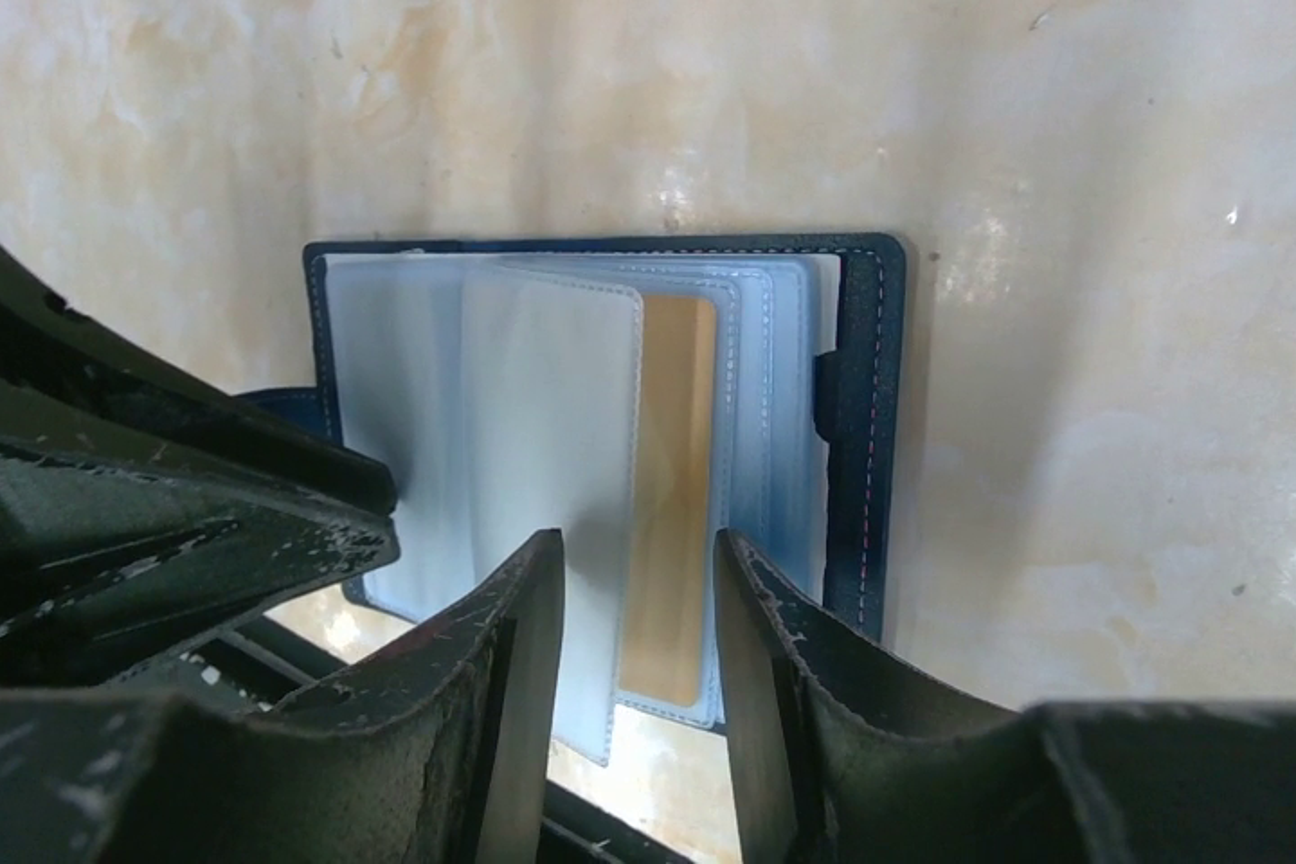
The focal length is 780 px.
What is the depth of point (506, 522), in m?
0.18
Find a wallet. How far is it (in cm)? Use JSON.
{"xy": [623, 391], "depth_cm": 15.8}
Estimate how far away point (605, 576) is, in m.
0.17
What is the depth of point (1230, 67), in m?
0.11
